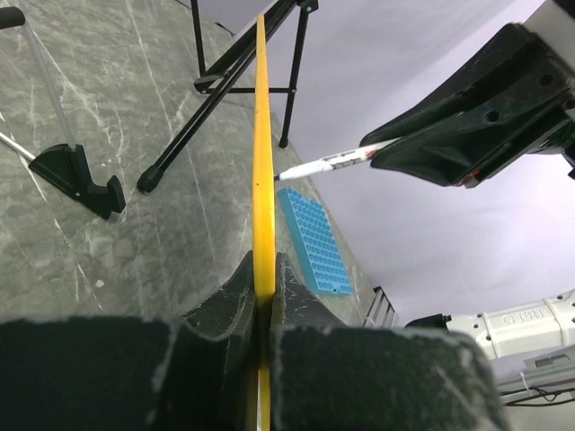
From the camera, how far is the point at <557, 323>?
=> 43.6 centimetres
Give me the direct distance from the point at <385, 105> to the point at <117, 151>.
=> 58.4 centimetres
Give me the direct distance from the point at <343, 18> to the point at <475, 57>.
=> 61.8 centimetres
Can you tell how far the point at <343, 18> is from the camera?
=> 75.6 centimetres
